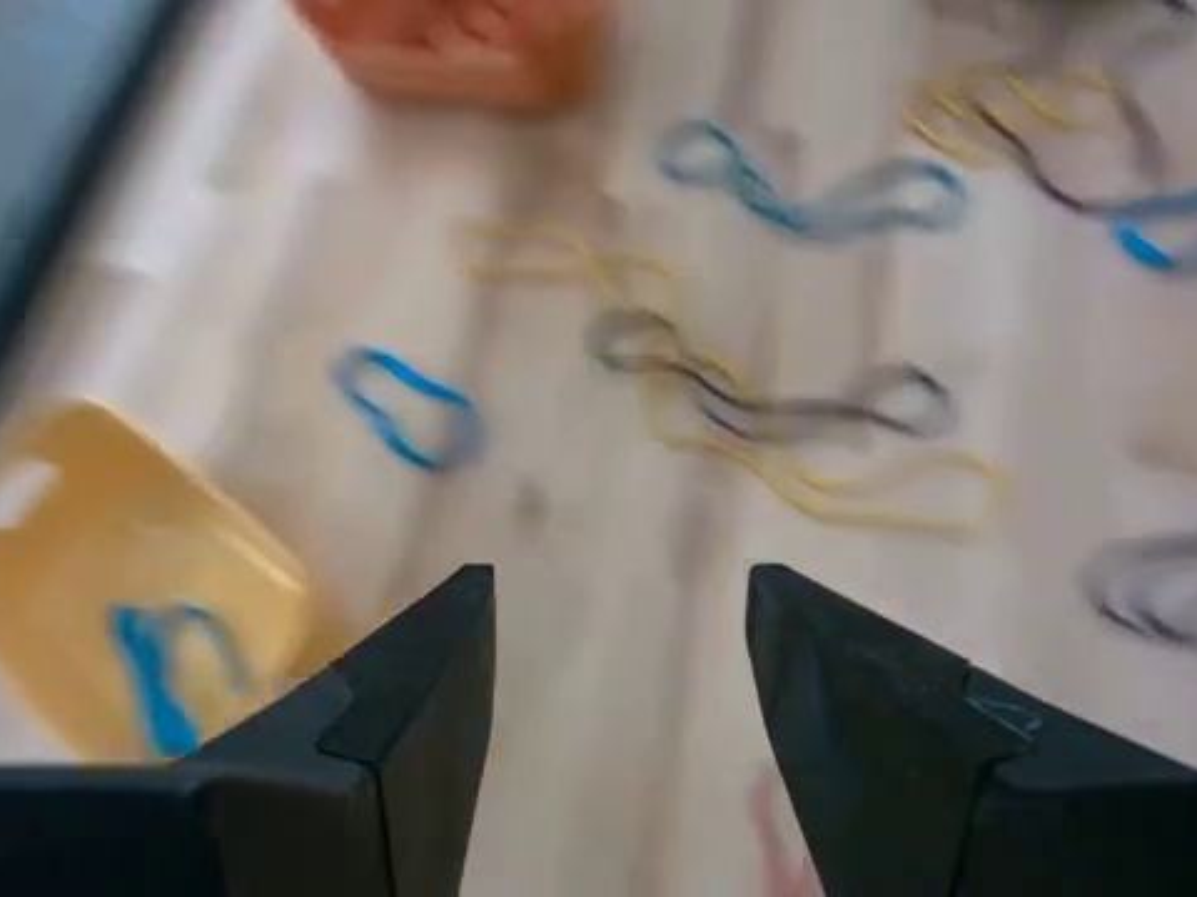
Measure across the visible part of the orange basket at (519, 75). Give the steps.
Actual size ≈ 13.1 cm
Edges: (332, 56), (599, 56)
Apparent size = 599 − 332 = 267 px
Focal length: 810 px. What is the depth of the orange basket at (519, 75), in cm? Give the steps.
Depth = focal length × actual size ÷ apparent size = 810 × 13.1 ÷ 267 = 39.7 cm
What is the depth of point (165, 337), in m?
0.392
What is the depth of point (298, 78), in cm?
44.3
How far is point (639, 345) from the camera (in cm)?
34.6
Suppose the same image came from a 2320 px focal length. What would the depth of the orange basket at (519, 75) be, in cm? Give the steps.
Depth = focal length × actual size ÷ apparent size = 2320 × 13.1 ÷ 267 = 113.8 cm
